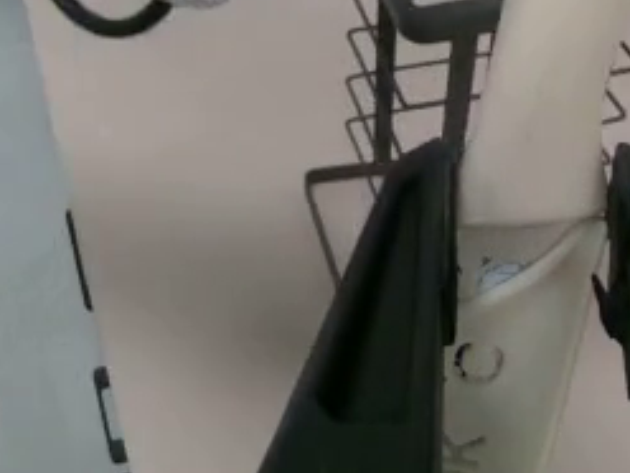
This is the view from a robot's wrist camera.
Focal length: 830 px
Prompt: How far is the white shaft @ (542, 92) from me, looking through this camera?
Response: 11cm

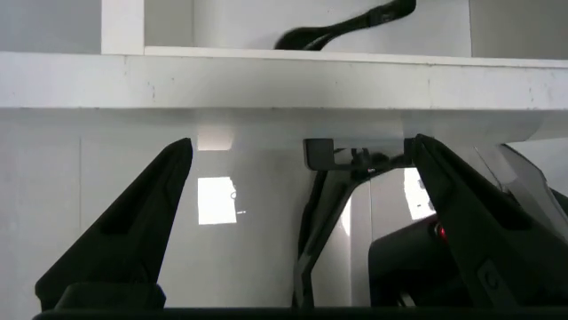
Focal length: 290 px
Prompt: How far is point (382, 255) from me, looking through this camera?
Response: 44cm

